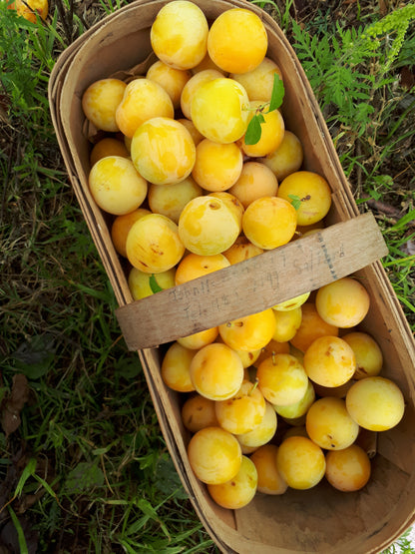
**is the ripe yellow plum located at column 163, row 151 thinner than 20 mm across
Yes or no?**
No

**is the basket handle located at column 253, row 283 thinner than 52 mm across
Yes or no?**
Yes

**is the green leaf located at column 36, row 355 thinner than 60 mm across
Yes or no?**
Yes

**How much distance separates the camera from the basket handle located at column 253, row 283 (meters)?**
Around 0.461 m

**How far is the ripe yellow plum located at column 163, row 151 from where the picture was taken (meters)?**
Around 0.496 m

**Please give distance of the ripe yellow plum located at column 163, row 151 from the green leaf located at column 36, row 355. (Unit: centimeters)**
Around 24.9 cm

